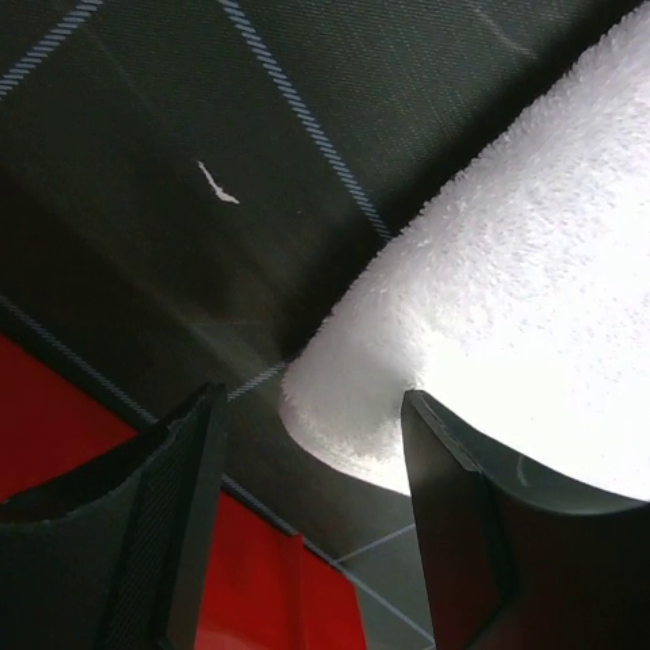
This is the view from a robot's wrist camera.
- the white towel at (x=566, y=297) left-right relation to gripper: right
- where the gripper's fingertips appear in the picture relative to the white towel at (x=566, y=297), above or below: below
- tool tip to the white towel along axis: 1 cm
